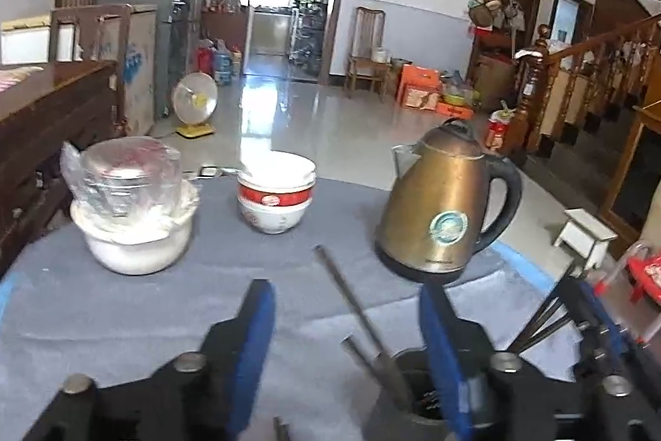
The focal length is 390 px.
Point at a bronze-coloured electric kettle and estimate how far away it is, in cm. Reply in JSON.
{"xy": [430, 234], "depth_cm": 52.0}
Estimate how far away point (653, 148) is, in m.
1.653
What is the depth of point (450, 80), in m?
4.232
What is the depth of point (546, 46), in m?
2.615
